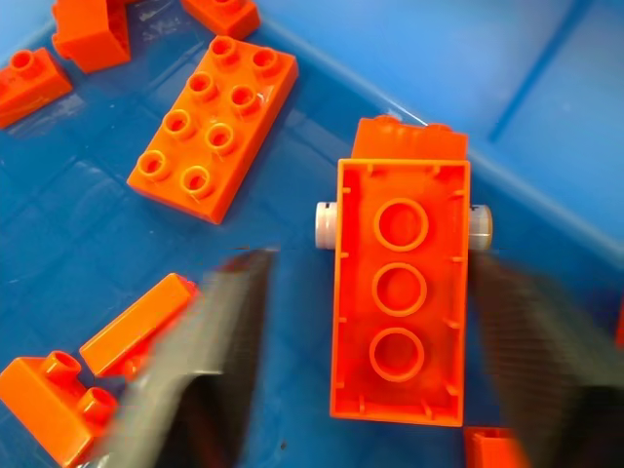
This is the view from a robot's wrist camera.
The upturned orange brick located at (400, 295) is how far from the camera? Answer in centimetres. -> 9.4 cm.
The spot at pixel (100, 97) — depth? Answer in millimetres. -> 152 mm.
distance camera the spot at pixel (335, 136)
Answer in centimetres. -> 13.4 cm.
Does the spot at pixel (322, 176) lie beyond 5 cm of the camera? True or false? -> True.
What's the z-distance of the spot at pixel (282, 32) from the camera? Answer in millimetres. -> 150 mm.
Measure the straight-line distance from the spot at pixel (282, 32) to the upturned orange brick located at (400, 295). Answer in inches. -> 4.5 in.
